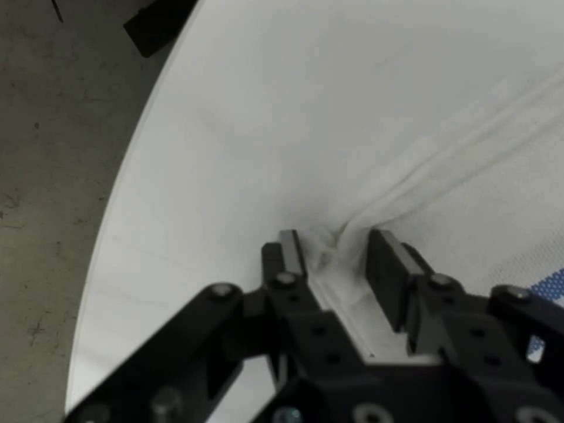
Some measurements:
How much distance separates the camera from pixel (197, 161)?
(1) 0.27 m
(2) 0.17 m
(2) 0.17 m
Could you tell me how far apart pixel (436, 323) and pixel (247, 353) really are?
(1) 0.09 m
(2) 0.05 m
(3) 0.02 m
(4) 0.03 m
(2) 0.05 m
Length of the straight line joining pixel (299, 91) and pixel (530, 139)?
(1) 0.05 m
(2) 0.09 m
(2) 0.09 m
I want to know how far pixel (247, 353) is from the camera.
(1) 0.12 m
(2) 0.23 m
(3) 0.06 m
(1) 0.12 m
